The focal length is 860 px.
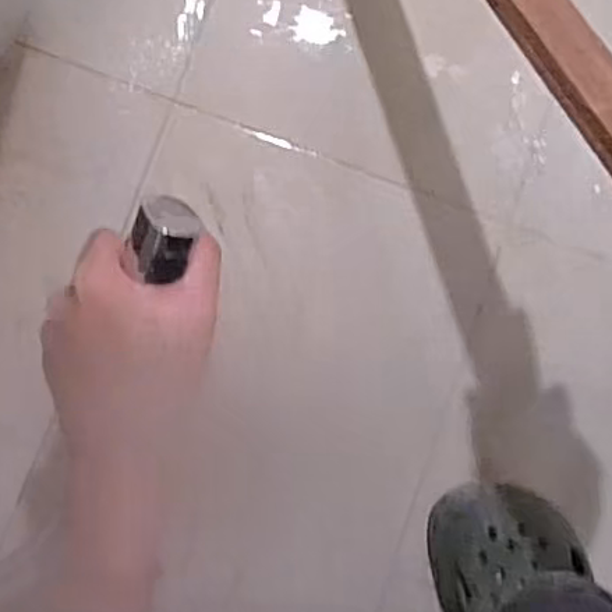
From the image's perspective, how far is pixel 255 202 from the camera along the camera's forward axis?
71.4 centimetres

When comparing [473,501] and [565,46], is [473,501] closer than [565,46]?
No

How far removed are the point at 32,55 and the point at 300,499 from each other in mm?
433

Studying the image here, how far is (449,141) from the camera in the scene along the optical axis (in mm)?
740

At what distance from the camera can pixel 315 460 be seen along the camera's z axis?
0.729 m

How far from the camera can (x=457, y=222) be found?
744 millimetres

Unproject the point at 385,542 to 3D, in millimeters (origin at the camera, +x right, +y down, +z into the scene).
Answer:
(62, 191, 728)

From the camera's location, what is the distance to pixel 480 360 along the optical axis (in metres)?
0.750

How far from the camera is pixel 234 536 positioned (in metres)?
0.717

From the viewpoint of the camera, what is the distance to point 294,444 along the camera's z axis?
72.7 centimetres

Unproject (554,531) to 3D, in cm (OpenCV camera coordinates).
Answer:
(18.9, 17.2, 70.2)

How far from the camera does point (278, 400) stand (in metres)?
0.722

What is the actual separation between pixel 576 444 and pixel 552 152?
239 mm

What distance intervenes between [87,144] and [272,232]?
0.172 meters

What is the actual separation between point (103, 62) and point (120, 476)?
43.0cm

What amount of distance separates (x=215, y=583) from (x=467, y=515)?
208mm

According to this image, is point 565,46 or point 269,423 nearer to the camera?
point 565,46

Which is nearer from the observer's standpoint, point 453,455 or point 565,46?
point 565,46

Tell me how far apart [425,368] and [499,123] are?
0.215 meters

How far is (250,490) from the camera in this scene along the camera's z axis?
72.3 cm

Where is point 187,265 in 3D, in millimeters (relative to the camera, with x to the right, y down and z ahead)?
(-56, -19, 402)
